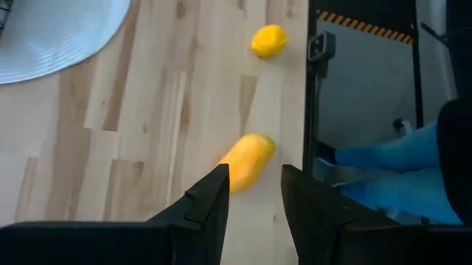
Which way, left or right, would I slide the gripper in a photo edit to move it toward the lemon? right
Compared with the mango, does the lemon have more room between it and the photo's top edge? no
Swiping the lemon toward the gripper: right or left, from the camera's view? left
